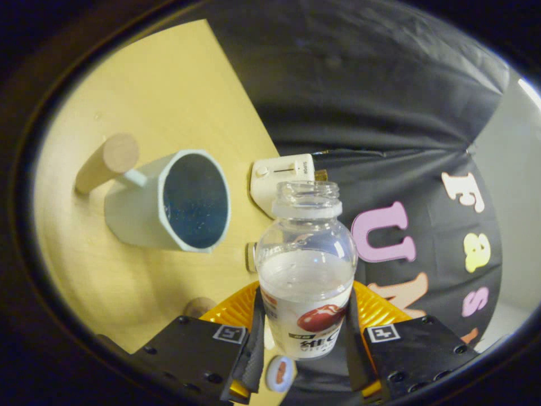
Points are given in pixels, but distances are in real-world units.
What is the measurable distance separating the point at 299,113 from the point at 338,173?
18.43 inches

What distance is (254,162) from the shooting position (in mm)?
513

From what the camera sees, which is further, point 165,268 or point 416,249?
point 416,249

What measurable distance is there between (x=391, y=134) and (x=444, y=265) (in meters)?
0.962

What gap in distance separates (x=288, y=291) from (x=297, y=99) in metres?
1.012

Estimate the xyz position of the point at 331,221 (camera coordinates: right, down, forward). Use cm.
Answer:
(3.2, 1.1, 9.4)

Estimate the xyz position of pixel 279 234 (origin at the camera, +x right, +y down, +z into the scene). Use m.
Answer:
(0.005, 0.019, 0.097)

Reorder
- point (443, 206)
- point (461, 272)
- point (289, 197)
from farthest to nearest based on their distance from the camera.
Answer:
point (443, 206)
point (461, 272)
point (289, 197)

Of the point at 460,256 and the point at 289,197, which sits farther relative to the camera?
the point at 460,256

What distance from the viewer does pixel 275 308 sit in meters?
0.094

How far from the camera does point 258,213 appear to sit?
48.7cm

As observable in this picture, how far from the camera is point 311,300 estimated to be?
83 millimetres

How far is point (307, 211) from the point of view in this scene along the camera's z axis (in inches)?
3.56

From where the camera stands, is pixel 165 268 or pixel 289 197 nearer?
pixel 289 197

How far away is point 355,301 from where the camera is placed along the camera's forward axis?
0.091 m

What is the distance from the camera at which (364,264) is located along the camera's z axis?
695 mm

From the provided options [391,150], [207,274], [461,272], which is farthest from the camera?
[391,150]

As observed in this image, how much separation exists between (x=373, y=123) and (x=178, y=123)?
3.495 feet

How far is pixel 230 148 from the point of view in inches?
16.30

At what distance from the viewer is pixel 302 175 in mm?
447

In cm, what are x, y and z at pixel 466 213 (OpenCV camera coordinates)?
(111.5, 5.5, 61.1)

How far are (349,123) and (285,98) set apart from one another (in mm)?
416

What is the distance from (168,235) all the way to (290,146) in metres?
1.161
